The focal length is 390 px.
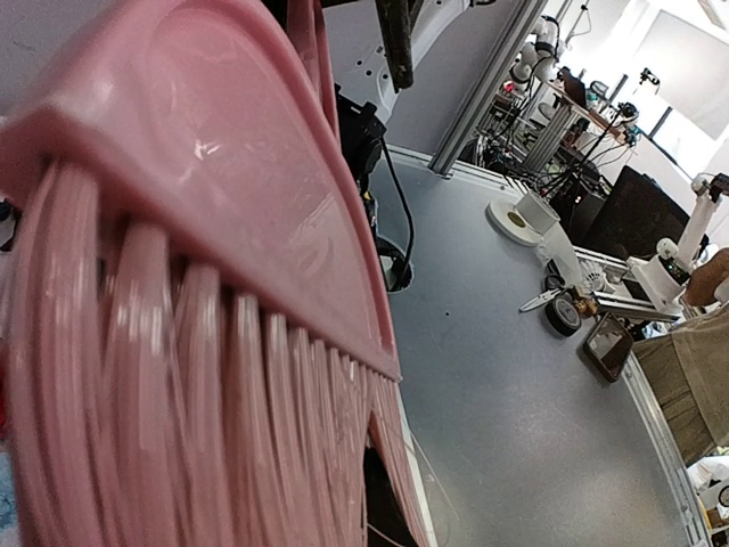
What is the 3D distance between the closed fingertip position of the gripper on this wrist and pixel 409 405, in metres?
0.272

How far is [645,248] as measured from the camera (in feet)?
3.306

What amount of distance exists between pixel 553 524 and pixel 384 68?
20.07 inches

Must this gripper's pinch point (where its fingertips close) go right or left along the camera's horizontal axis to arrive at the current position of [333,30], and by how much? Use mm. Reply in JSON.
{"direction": "left", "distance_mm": 30}

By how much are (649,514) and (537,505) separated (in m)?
0.221

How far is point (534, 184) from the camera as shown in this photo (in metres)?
2.622

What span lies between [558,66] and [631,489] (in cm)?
322.1

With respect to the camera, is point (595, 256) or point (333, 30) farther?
point (595, 256)

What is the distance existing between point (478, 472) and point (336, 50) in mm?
573

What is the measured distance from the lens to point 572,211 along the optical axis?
239.2cm

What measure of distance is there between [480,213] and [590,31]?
357.5 cm

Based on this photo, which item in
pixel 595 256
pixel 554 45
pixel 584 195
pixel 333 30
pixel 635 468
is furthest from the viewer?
pixel 584 195

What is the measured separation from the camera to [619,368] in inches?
19.56

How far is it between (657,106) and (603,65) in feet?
2.457

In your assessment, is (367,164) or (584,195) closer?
(367,164)

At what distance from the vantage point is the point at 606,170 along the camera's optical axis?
2839mm

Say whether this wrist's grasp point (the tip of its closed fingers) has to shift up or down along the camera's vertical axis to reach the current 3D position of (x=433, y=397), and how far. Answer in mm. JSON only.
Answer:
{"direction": "down", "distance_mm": 76}

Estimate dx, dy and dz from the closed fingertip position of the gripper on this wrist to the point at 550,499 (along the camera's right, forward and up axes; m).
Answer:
(0.206, 0.226, -0.189)

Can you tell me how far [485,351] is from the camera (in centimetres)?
43.6

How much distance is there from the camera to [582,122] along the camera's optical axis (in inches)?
112.92

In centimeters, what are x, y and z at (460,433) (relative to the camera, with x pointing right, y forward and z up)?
(10.4, 34.4, -16.1)

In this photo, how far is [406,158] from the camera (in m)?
0.699

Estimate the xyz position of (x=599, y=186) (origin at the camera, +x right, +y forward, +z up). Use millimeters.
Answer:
(1972, 2639, 649)

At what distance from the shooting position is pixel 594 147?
2.593 m

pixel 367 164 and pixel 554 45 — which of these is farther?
pixel 554 45

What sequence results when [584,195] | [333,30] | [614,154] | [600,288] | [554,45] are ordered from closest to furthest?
1. [333,30]
2. [600,288]
3. [554,45]
4. [584,195]
5. [614,154]

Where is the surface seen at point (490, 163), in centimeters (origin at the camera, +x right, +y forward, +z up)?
(96.2, 255.5, 73.0)
